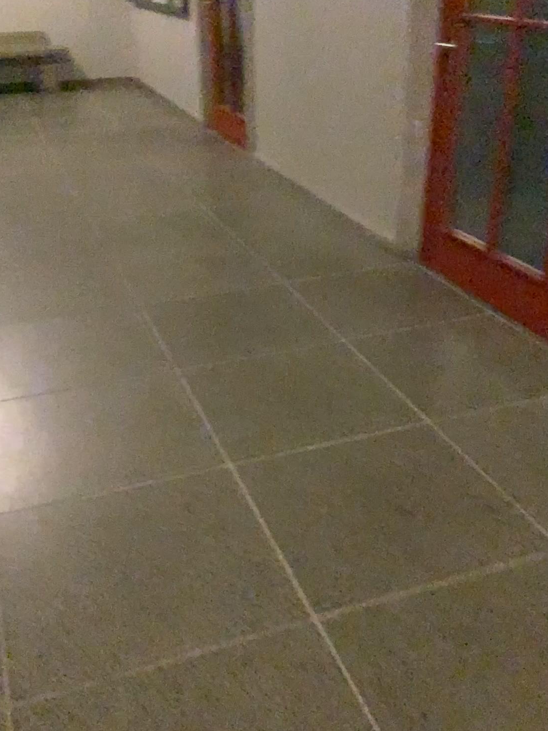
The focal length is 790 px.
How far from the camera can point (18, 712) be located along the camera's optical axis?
5.23 feet

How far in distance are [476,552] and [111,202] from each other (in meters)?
3.59

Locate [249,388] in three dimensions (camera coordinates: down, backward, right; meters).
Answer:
(0.08, -2.80, -0.09)

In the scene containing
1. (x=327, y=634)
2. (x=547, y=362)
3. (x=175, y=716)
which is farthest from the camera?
(x=547, y=362)

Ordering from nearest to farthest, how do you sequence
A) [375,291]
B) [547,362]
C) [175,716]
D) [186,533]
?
[175,716], [186,533], [547,362], [375,291]

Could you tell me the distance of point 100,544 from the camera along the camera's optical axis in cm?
206

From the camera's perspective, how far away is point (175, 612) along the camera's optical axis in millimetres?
1841

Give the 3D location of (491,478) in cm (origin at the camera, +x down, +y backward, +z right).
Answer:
(33, -230, 64)

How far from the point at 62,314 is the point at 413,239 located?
173cm

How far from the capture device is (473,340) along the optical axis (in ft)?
10.3

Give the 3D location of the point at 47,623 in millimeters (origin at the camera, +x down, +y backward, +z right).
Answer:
(597, -1812, -523)

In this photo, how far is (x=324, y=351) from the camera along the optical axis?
3056 mm

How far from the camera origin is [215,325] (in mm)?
3290

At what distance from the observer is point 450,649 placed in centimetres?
173

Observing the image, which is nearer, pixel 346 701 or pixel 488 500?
pixel 346 701

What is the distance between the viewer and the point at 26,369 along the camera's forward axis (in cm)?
297

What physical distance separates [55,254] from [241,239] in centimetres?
98

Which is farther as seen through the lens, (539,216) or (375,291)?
(375,291)

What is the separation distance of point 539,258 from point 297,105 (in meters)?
2.31

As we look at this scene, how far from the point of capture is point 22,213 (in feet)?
15.6

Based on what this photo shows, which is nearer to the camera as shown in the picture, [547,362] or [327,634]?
[327,634]

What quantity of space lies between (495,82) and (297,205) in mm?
1856

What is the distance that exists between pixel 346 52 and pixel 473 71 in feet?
3.59
